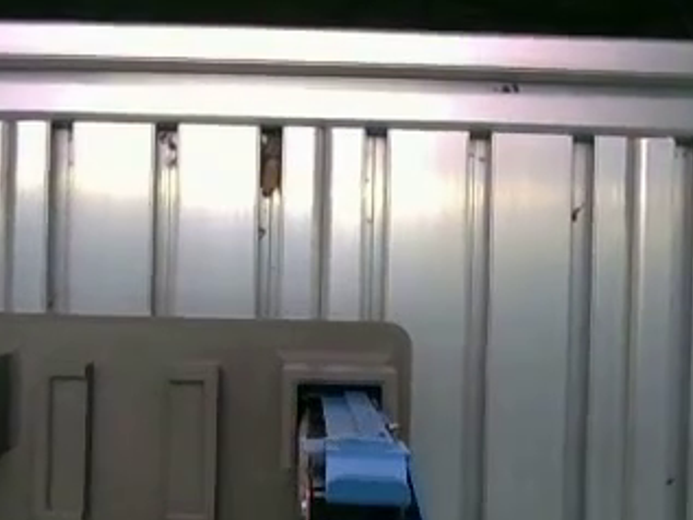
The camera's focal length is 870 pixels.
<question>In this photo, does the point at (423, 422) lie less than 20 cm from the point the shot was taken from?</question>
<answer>nope</answer>
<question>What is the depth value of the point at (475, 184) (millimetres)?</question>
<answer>339 mm</answer>
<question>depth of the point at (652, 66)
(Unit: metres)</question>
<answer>0.337 m</answer>
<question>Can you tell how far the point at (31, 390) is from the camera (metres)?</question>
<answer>0.311 m</answer>
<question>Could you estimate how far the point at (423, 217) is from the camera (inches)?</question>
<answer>13.1 in</answer>
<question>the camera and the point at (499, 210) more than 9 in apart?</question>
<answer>yep</answer>
